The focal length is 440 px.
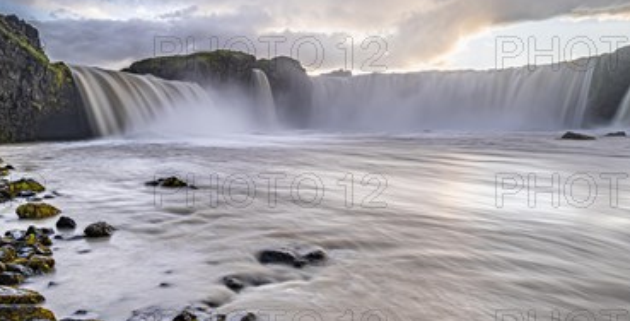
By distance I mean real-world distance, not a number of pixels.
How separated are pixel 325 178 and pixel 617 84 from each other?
44422mm

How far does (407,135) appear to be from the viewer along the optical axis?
38.5 meters

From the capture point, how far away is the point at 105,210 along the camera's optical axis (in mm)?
6876

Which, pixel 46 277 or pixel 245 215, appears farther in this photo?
pixel 245 215

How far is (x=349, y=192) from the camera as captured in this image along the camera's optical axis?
945 cm

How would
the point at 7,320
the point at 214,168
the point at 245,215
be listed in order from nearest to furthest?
the point at 7,320 < the point at 245,215 < the point at 214,168

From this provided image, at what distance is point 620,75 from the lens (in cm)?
4339

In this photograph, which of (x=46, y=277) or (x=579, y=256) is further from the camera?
(x=579, y=256)

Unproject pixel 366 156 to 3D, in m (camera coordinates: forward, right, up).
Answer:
(19.00, 2.25, 0.19)

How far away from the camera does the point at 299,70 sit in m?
60.4

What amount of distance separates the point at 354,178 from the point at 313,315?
867 centimetres

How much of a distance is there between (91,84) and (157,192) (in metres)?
21.1

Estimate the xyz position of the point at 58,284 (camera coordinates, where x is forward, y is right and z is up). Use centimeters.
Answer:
(373, -216, -105)

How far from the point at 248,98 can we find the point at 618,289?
1997 inches

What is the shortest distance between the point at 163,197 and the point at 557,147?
22039mm

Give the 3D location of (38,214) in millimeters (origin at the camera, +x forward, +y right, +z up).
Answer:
(5972, -3743, -729)

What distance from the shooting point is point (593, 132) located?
1550 inches

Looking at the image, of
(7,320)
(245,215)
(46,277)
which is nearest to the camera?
(7,320)

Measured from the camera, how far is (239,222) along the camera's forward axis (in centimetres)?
630

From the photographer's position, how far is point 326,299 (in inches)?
144

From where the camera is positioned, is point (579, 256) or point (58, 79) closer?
point (579, 256)

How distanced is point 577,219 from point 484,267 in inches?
124

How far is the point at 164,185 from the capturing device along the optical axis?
31.0 ft
